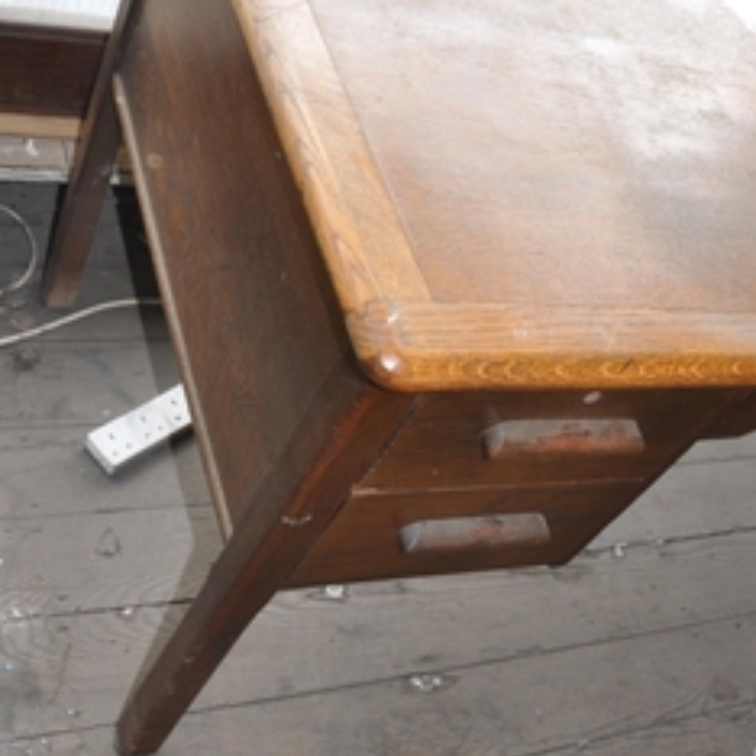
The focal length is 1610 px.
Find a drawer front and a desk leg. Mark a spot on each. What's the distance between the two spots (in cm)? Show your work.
Drawer front: pixel (541, 437), depth ≈ 172.9 cm
Desk leg: pixel (263, 550), depth ≈ 178.0 cm
Gap across the image ≈ 32.8 cm
Depth gap = 178.0 - 172.9 = 5.1 cm
Distance = √(gap across the image² + depth gap²) = √(32.8² + 5.1²) = 33.2 cm
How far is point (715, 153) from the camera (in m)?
1.907
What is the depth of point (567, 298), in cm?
161.2
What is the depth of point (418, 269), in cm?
155.8
